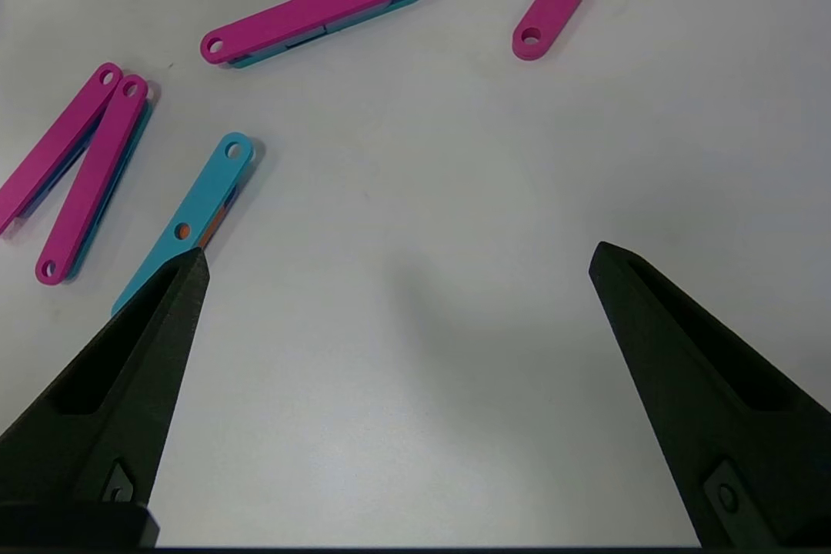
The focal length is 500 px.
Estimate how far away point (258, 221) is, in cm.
26.2
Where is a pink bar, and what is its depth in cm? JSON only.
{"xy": [127, 102], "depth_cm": 28.4}
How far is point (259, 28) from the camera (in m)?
0.268
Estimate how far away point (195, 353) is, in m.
0.257
